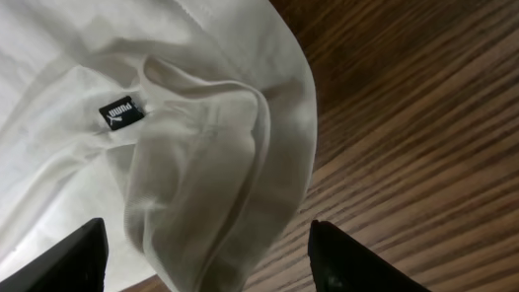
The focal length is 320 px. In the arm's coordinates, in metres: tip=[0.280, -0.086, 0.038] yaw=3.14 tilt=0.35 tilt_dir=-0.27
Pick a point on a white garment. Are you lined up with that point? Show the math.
White garment: at (54, 26)
Going straight down, the gripper lands at: (251, 167)
Error right in the picture ≈ -0.102 m
Error up in the picture ≈ 0.055 m
Picture right, in the arm's axes = (cos(yaw), sin(yaw)) = (cos(3.14), sin(3.14)) = (-1.000, 0.002)
Picture up, in the arm's axes = (-sin(yaw), cos(yaw)) = (-0.002, -1.000)
Move = error right × picture right + error up × picture up = -0.102 × (-1.000, 0.002) + 0.055 × (-0.002, -1.000) = (0.102, -0.055) m
Target = tip + move = (0.280, -0.086) + (0.102, -0.055) = (0.382, -0.141) m
Distance to move = √(0.102² + (-0.055)²) = 0.116 m
Lined up (within 0.02 m)? 0.116 ≥ 0.02, so no
